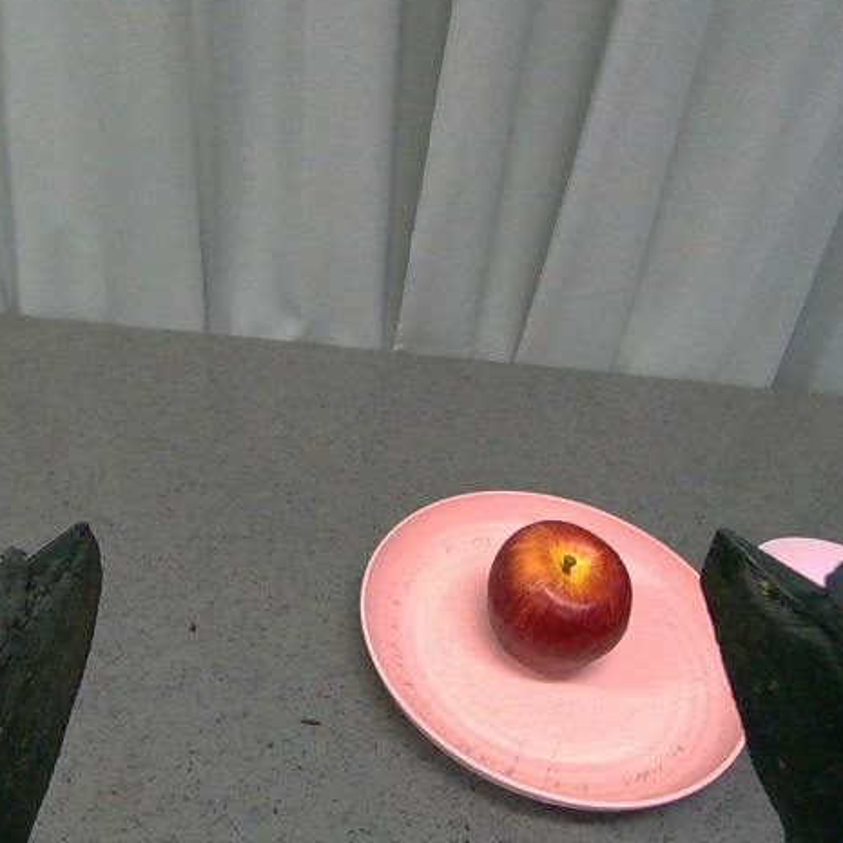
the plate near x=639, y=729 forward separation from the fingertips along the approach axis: 0.177 metres
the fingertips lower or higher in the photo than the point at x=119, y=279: lower
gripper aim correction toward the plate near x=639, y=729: 0.160 metres right, then 0.278 metres down
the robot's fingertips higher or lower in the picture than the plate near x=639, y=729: higher
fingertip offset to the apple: 0.113 metres right, then 0.202 metres down, then 0.213 metres forward
